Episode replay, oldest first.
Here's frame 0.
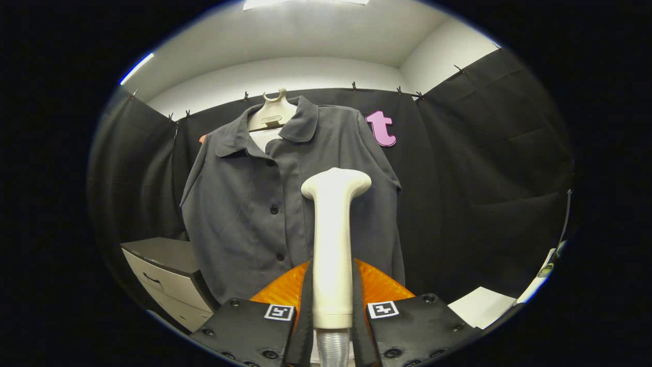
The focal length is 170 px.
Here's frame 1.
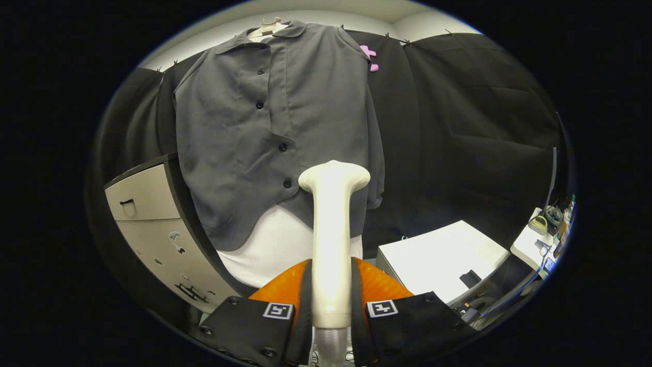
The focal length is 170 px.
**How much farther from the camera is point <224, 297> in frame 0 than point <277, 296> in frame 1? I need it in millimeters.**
140

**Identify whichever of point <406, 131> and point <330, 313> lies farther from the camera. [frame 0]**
point <406, 131>

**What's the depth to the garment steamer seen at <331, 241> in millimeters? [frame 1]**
124

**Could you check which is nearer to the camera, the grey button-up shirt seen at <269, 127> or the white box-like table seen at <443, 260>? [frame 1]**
grey button-up shirt

